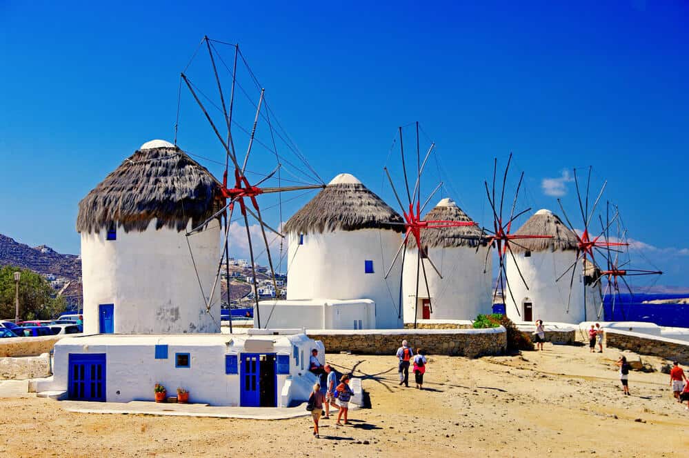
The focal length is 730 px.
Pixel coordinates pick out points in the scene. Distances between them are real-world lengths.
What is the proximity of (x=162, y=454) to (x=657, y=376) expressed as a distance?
62.2 ft

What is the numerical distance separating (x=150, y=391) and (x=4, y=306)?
30261 mm

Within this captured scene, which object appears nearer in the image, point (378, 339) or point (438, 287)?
point (378, 339)

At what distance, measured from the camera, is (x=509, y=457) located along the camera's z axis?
46.1 feet

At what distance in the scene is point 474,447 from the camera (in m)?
14.6

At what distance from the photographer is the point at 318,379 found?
55.3ft

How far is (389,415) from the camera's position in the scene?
16.7 metres

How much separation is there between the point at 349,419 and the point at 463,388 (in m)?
5.56

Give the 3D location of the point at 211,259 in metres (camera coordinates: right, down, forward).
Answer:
(-4.67, 1.05, 25.64)

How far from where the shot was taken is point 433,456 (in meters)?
13.6

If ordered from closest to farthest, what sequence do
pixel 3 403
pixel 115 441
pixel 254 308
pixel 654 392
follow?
pixel 115 441, pixel 3 403, pixel 654 392, pixel 254 308

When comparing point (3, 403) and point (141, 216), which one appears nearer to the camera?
point (3, 403)

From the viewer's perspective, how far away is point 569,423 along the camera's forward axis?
687 inches

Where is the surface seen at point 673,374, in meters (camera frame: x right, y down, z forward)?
(9.62, 4.24, 21.36)

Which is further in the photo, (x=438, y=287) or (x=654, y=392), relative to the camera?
(x=438, y=287)

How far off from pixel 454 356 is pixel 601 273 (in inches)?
741

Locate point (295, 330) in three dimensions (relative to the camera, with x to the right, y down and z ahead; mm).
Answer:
(-1439, 2989, 21469)

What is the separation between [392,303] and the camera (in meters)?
30.6

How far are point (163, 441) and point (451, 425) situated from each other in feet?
20.7

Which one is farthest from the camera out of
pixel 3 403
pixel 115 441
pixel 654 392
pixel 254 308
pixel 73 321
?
pixel 73 321

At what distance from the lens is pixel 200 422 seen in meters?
15.5

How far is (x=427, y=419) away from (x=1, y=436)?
8.90 meters

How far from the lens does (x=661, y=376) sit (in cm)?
2553
